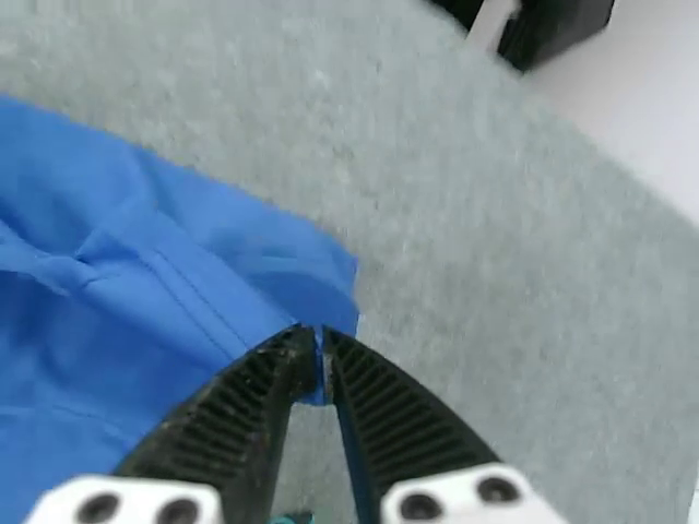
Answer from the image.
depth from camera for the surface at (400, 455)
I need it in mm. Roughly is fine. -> 86
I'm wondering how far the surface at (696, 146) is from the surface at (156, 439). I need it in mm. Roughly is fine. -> 644
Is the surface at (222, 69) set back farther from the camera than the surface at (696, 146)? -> No.
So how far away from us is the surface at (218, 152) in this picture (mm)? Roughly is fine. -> 318
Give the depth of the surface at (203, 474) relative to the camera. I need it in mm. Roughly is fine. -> 82
